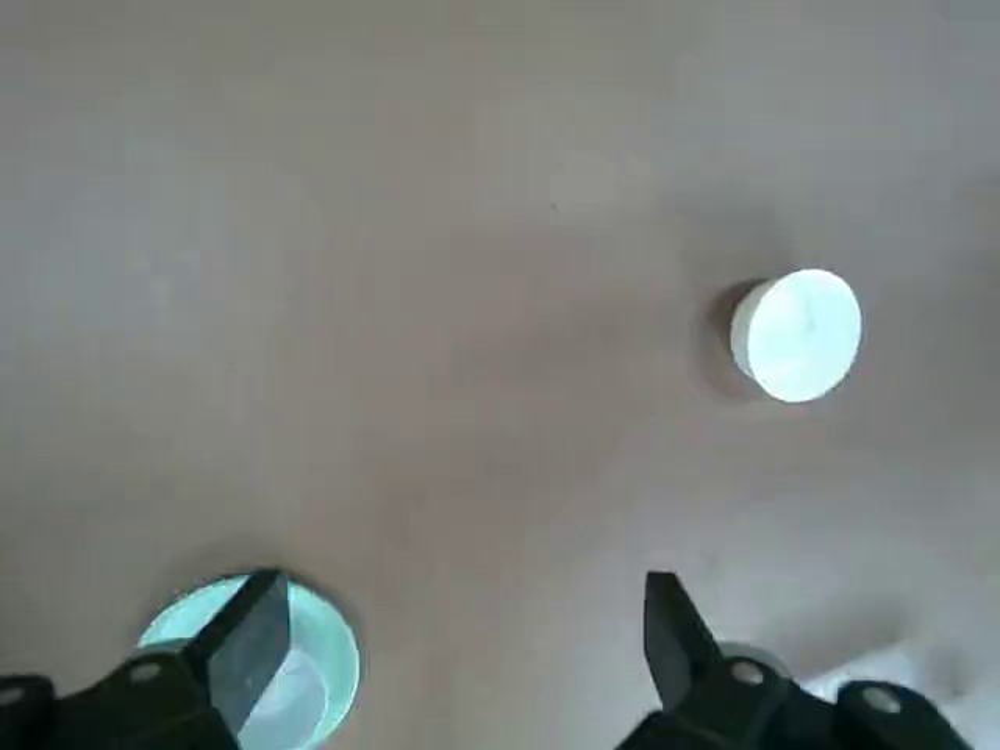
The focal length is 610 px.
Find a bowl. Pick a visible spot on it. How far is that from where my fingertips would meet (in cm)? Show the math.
Where the fingertips would meet: at (470, 580), depth ~ 15.6 cm
Bowl: at (799, 335), depth ~ 57.2 cm
Forward = object depth - fingertip depth = 57.2 - 15.6 = 41.6 cm
Right of the fingertips ~ 28.9 cm
Down from the fingertips ~ -9.7 cm
Total distance = sqrt(forward**2 + right**2 + down**2) = sqrt(41.6**2 + 28.9**2 + (-9.7)**2) = 51.6 cm
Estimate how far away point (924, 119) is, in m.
0.575
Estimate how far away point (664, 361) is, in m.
0.561
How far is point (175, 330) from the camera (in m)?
0.457
